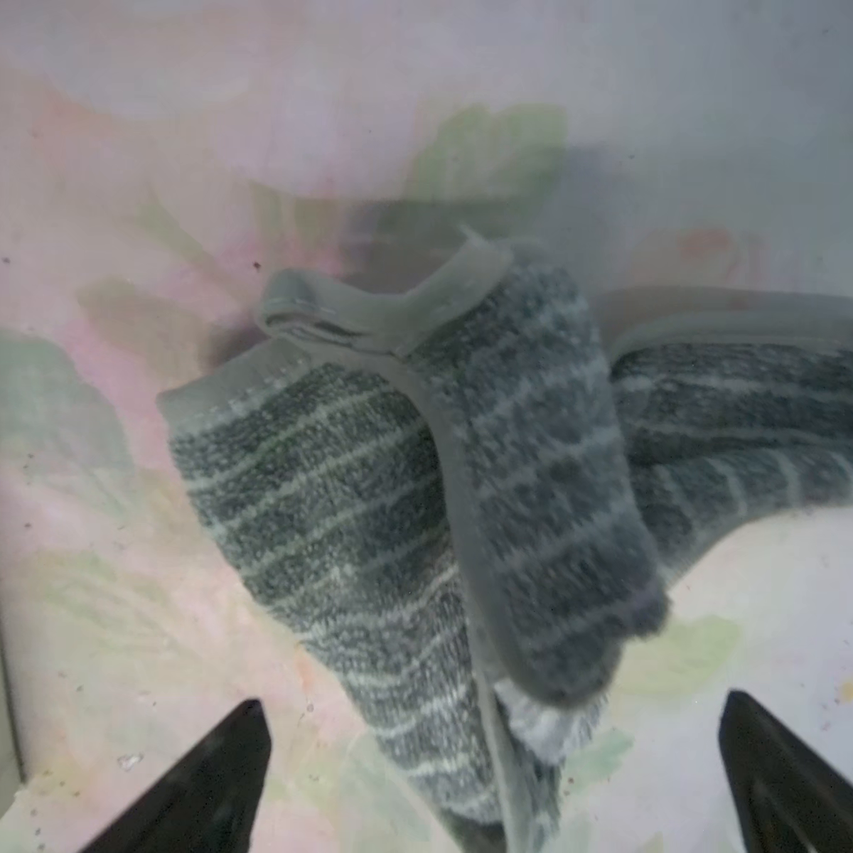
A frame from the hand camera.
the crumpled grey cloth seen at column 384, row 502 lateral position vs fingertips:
Left 0.03 m.
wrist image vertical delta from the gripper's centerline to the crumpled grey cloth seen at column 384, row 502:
Up 0.02 m.
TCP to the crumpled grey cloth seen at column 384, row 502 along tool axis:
0.03 m.
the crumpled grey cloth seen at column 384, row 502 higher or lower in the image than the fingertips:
Higher.
